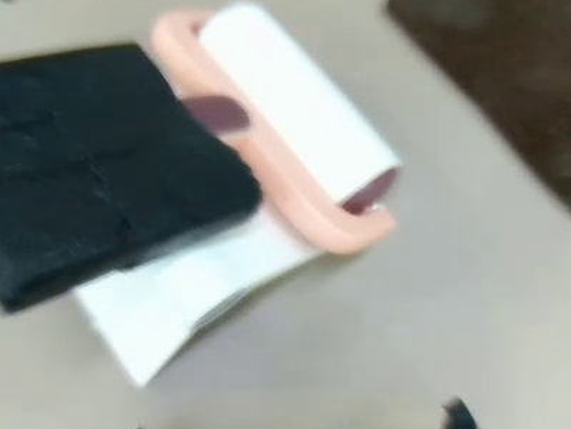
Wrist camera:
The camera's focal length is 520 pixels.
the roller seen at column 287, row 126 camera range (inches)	8.2
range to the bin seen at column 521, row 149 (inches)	not in view
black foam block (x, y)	column 85, row 168
